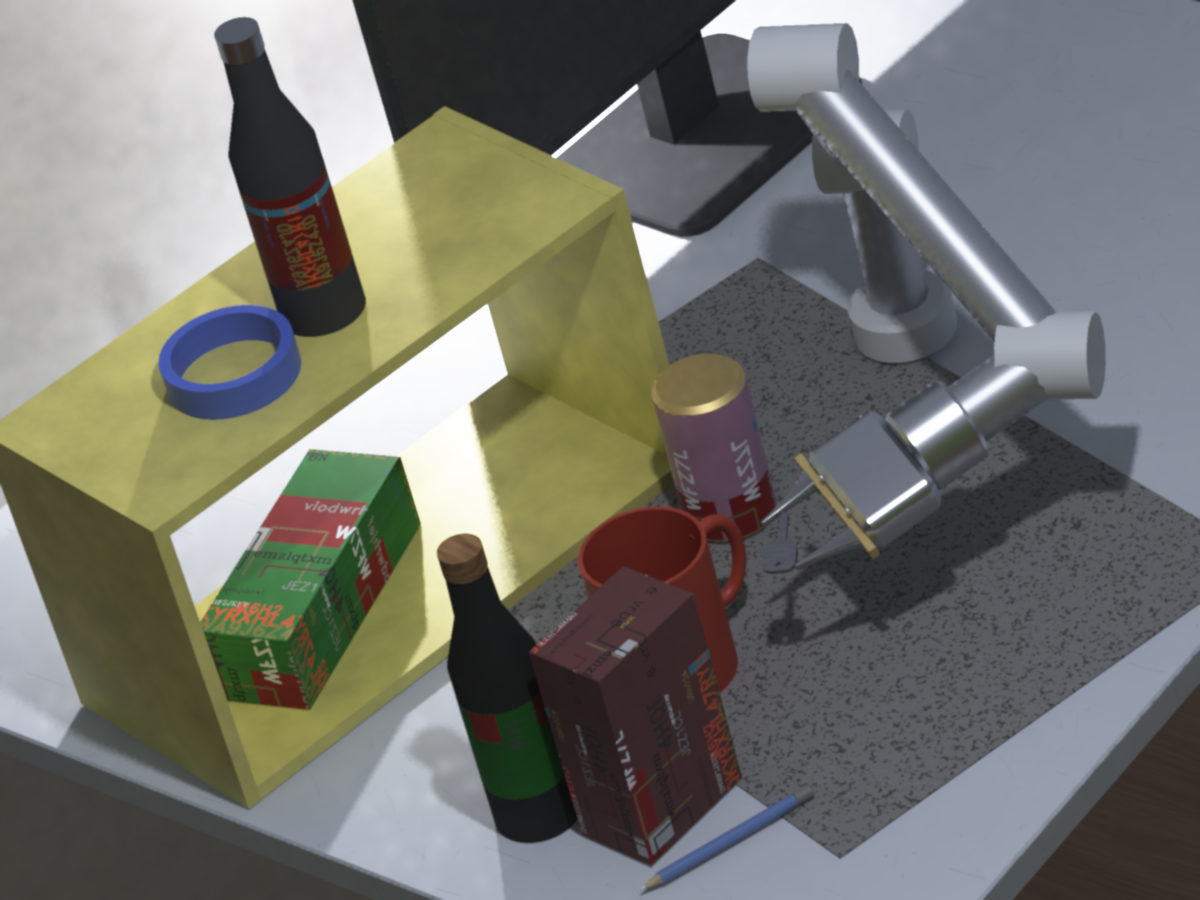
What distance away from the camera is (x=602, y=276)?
359.8cm

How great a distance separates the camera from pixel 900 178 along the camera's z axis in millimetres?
3454

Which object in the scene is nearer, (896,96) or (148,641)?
(148,641)

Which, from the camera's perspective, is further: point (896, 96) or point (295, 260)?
point (896, 96)

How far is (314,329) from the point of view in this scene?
11.382 ft

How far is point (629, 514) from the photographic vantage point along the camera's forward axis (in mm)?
3477

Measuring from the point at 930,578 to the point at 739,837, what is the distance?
27.1 cm

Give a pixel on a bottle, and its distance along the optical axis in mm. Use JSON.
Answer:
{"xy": [502, 701], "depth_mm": 3331}

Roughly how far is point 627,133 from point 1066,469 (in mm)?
577

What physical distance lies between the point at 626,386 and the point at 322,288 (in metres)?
0.302

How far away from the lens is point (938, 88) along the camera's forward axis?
13.063 feet

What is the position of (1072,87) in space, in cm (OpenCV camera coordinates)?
(36.0, -27.6, 394.5)

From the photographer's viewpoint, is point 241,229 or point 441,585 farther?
point 241,229

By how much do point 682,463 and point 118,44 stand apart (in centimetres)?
56.0

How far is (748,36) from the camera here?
409.3cm

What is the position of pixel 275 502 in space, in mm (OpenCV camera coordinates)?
(-227, 37, 3627)

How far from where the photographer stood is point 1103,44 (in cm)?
398.0

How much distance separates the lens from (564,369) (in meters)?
3.721

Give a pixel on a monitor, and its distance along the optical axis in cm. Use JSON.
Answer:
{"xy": [576, 74], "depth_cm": 385.5}
